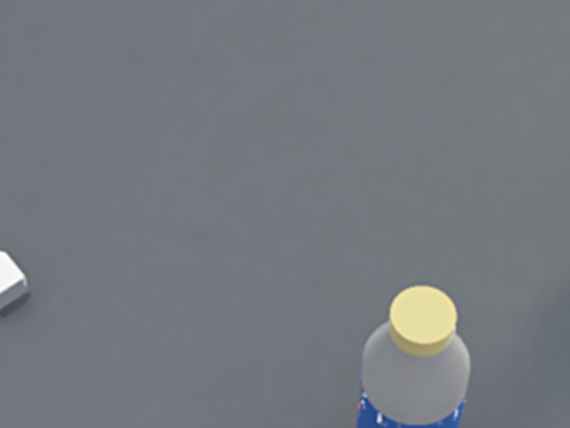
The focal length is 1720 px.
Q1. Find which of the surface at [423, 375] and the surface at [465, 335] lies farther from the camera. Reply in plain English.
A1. Looks like the surface at [465, 335].

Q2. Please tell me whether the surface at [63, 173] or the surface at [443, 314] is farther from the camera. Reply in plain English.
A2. the surface at [63, 173]

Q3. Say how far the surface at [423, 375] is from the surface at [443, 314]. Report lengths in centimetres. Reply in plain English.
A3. Looks like 3.4 cm.

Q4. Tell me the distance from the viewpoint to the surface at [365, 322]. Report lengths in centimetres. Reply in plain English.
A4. Estimated at 98.7 cm.

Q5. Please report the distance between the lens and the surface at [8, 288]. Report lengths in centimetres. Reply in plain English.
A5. It's about 98.1 cm away.

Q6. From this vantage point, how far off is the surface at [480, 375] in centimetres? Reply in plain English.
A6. 96.9 cm or so.

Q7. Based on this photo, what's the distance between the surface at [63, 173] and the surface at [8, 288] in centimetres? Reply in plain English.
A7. The distance is about 9.2 cm.

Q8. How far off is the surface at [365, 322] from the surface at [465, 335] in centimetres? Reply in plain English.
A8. That's roughly 5.6 cm.

